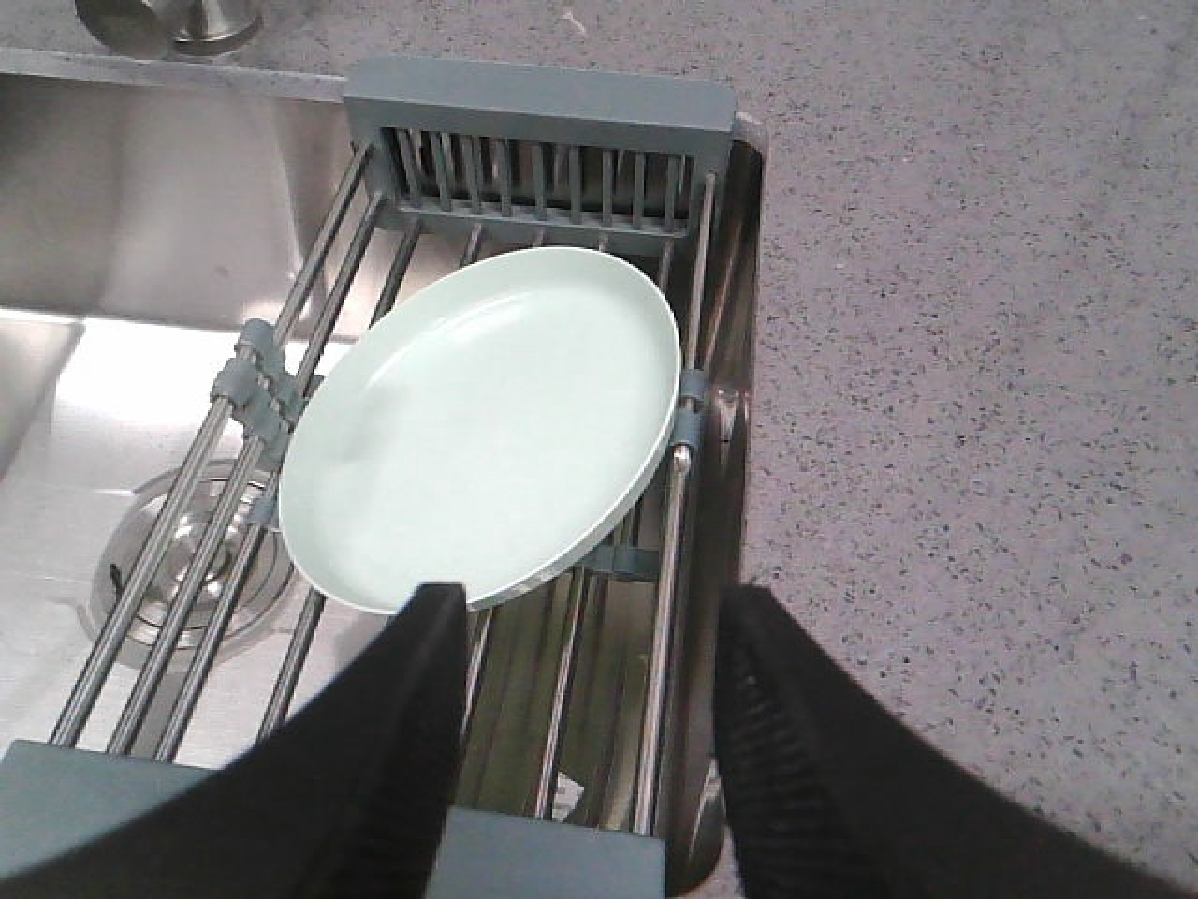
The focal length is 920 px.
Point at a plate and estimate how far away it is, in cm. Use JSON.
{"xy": [483, 435], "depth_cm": 38.9}
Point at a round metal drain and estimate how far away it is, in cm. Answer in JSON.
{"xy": [268, 579], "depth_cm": 58.9}
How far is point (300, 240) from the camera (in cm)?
56.2
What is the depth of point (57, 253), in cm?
60.3
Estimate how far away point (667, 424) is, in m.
0.33
